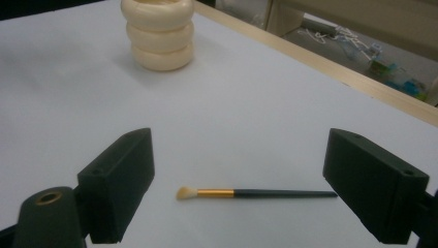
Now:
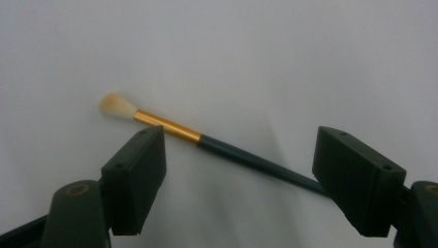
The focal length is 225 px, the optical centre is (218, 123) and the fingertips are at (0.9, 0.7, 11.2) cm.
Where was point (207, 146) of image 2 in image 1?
[239, 194]
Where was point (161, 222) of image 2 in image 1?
out of view
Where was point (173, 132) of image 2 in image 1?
[218, 193]
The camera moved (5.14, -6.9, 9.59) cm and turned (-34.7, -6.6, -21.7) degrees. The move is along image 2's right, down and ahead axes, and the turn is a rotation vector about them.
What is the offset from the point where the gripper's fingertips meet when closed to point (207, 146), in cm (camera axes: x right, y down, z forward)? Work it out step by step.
Same point in image 1: (239, 194)
Lens distortion: small
Without the rotation = (239, 194) rotated by (34.7, 6.6, 21.7) degrees = (264, 65)
Parallax in y = 65 - 146 = -81 px
Pixels from centre = 65 - 123 = -58 px
Depth = (focal length * move down - pixels from centre * move ahead) / parallax = (225 * (-6.9) - (-58) * 9.59) / (-81) = (-1552.5 - (-556.22)) / (-81) = -996.28 / (-81) = 12.3 cm
Right of the camera = (x - centre x) * depth / focal length = (207 - 218) * 12.3 / 225 = -0.6 cm
Down from the camera = (y - centre y) * depth / focal length = (146 - 123) * 12.3 / 225 = 1.3 cm
Offset = (right, down, depth) - fingertips = (-0.6, 1.3, 12.3) - (0.9, 0.7, 11.2) = (-1.5, 0.6, 1.1) cm
Between the fingers? maybe
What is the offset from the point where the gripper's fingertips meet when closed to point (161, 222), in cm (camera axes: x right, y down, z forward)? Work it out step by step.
Same point in image 1: out of view, so can't triangulate
Estimated depth ~ 12.1 cm
Right of the camera = (x - centre x) * depth / focal length = (161 - 218) * 12.1 / 225 = -3.1 cm
Down from the camera = (y - centre y) * depth / focal length = (222 - 123) * 12.1 / 225 = 5.3 cm
Offset = (right, down, depth) - fingertips = (-3.1, 5.3, 12.1) - (0.9, 0.7, 11.2) = (-4.0, 4.6, 0.9) cm
Between the fingers? no
